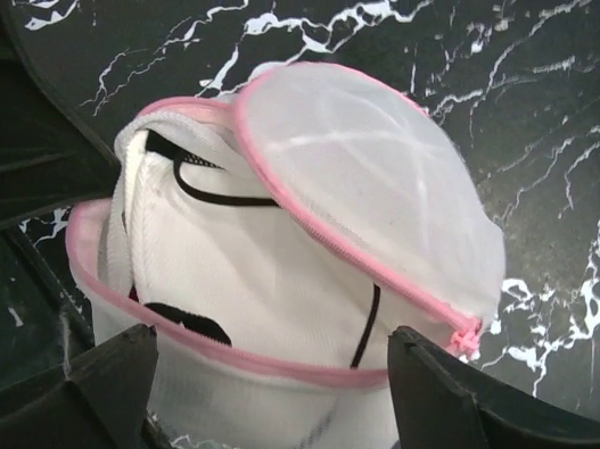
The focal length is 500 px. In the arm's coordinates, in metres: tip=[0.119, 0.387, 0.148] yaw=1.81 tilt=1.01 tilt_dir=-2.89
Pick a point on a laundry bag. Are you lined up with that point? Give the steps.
Laundry bag: at (366, 247)
Going straight down, the gripper lands at: (277, 339)
Gap right in the picture ~ 0.032 m
Gap up in the picture ~ 0.030 m
Picture right, in the arm's axes = (cos(yaw), sin(yaw)) = (cos(1.81), sin(1.81)) = (-0.237, 0.972)
Picture up, in the arm's axes = (-sin(yaw), cos(yaw)) = (-0.972, -0.237)
Move = gap right * picture right + gap up * picture up = 0.032 * (-0.237, 0.972) + 0.030 * (-0.972, -0.237) = (-0.037, 0.024) m
Target = tip + move = (0.119, 0.387) + (-0.037, 0.024) = (0.082, 0.411) m
Length of the move = sqrt((-0.037)**2 + 0.024**2) = 0.044 m
Lined up (within 0.02 m)? 0.044 >= 0.02, so no
